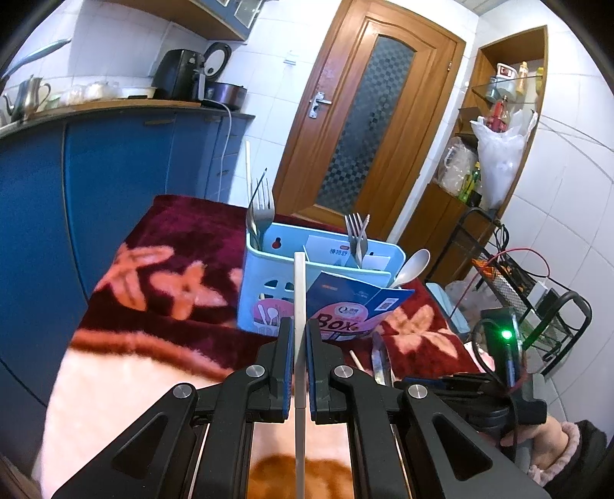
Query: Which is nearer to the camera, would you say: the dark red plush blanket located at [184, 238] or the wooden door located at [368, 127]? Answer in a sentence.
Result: The dark red plush blanket located at [184, 238] and the wooden door located at [368, 127] differ in depth, and the closer of them is the dark red plush blanket.
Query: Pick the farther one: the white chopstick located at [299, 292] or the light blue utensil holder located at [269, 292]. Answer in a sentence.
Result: Checking the white chopstick located at [299, 292] against the light blue utensil holder located at [269, 292], the farther from the camera turns out to be the light blue utensil holder.
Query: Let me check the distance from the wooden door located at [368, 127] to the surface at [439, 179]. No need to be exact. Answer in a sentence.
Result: The estimated distance from the surface at [439, 179] to the wooden door located at [368, 127] is 53 centimeters.
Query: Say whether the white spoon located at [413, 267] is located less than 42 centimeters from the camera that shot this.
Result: yes
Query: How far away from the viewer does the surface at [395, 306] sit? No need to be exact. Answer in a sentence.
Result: The distance between the lens and the surface at [395, 306] is 26 centimeters.
